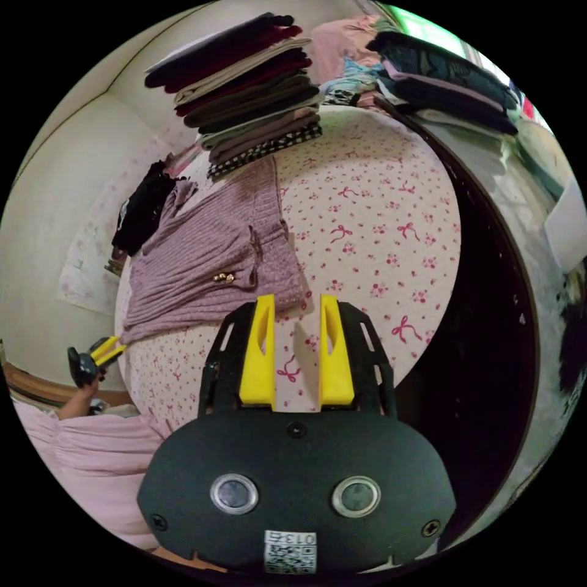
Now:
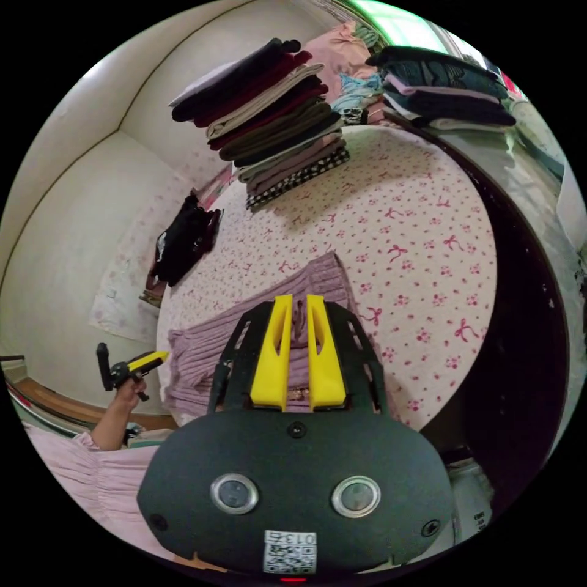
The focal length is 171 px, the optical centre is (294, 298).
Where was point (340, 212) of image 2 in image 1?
[293, 186]
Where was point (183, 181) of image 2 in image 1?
[161, 145]
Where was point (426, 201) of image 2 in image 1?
[388, 184]
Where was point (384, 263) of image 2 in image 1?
[324, 243]
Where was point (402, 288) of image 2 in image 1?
[338, 272]
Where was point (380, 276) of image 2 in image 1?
[317, 256]
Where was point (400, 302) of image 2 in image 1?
[333, 288]
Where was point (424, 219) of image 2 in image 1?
[381, 202]
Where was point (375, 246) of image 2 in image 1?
[319, 224]
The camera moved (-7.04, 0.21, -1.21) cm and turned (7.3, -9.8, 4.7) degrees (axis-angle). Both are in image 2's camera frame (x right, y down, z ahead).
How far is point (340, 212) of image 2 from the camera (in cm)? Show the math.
Match in image 1: (293, 186)
Lens distortion: too large to triangulate
Estimated depth ≈ 37.1 cm
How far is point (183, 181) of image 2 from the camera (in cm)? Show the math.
Match in image 1: (161, 145)
Lens distortion: too large to triangulate
Estimated depth ≈ 225.5 cm
